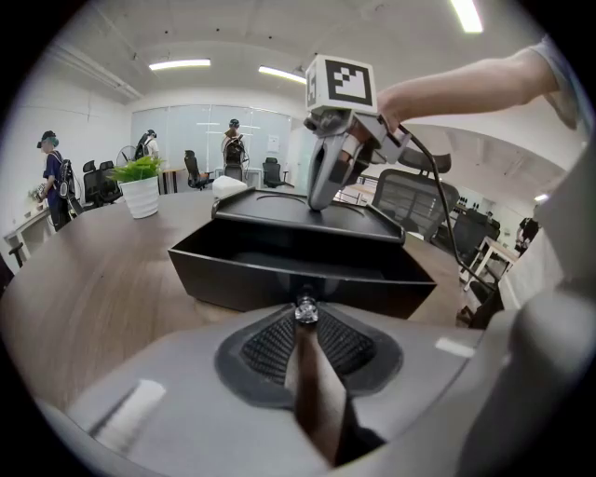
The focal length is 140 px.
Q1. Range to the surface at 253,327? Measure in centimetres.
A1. 6.5 cm

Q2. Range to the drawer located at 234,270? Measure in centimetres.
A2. 11.2 cm

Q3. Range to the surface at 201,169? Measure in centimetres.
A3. 285.8 cm

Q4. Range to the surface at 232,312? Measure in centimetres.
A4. 13.2 cm

